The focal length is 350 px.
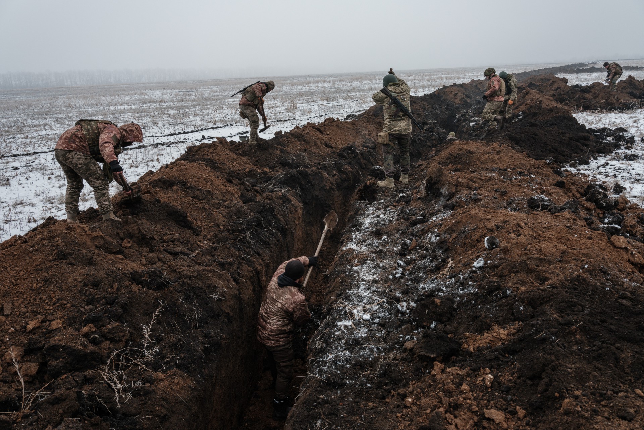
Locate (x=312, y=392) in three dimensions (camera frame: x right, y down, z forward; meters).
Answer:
(-0.09, 1.64, 3.25)

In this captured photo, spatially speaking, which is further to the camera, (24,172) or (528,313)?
(24,172)

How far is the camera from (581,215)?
454 centimetres

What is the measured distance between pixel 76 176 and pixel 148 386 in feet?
10.8

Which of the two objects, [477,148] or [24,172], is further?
[24,172]

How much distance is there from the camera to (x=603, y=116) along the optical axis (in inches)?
478

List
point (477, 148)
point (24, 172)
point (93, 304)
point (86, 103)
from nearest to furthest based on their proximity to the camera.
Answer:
point (93, 304) < point (477, 148) < point (24, 172) < point (86, 103)

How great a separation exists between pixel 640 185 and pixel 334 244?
18.2 feet

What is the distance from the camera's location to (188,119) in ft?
58.7

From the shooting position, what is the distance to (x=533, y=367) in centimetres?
247

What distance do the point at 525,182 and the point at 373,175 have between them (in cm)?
331

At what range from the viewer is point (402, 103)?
711 cm

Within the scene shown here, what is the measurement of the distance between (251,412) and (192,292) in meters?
1.81

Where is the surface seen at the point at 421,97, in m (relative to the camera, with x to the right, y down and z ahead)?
(4.55, -5.39, 16.08)

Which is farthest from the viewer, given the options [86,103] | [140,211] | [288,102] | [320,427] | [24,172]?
[86,103]

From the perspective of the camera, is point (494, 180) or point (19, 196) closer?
point (494, 180)

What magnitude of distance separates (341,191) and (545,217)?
15.9 feet

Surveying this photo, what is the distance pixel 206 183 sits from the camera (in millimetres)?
6344

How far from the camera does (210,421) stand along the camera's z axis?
3.69 m

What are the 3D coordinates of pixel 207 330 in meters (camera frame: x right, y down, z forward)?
(-1.28, 1.28, 3.91)

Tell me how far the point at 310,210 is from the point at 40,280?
489cm

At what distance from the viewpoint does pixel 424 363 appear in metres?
3.05

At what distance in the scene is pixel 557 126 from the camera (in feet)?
31.0
